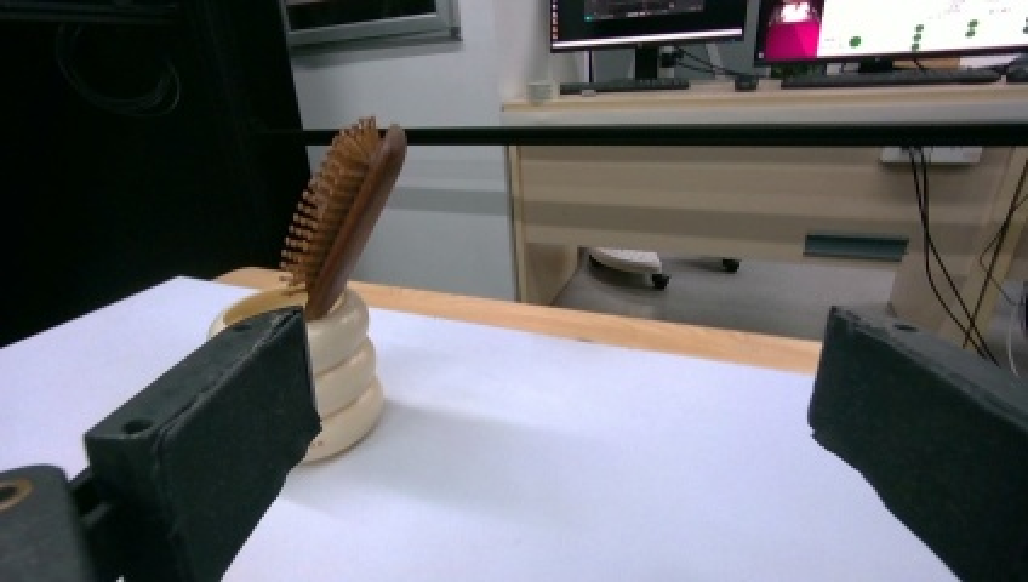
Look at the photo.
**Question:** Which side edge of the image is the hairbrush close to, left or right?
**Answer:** left

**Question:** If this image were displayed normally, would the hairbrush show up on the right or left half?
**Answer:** left

